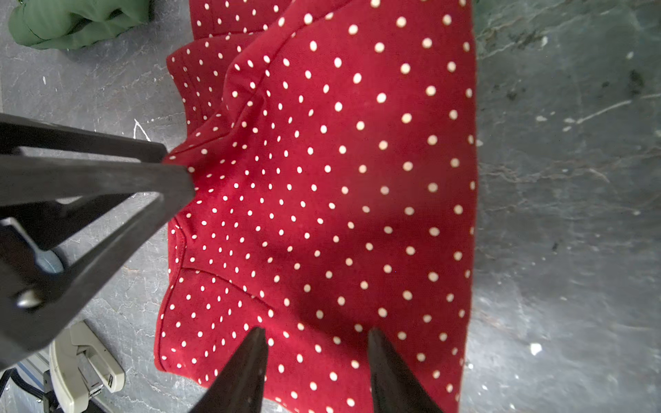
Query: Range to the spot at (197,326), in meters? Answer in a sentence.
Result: The estimated depth of the spot at (197,326) from the camera is 0.150 meters.
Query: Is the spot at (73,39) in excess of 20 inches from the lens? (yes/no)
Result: no
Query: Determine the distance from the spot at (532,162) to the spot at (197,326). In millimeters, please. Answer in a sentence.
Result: The vector from the spot at (532,162) to the spot at (197,326) has a length of 208 millimeters.
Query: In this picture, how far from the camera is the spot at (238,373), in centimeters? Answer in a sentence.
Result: From the viewpoint of this photo, the spot at (238,373) is 7.0 centimeters away.
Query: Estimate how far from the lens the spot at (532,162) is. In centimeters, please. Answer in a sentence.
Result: The camera sees the spot at (532,162) at a depth of 11.3 centimeters.
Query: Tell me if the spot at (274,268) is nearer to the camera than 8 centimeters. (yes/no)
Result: no
